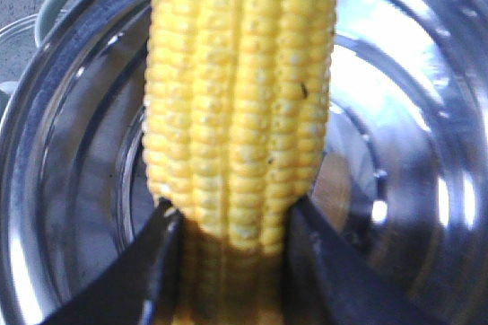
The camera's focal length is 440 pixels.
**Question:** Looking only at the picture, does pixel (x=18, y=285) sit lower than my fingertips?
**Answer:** Yes.

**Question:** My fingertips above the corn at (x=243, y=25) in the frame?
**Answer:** No.

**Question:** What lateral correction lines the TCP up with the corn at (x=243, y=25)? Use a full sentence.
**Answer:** To line the gripper up with the corn, it needs to move 0.3 centimeters to the right.

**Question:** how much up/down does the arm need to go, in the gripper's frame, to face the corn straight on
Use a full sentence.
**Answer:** To bring the jaws onto the corn vertically in the wrist view, the gripper should travel 5.4 centimeters up.

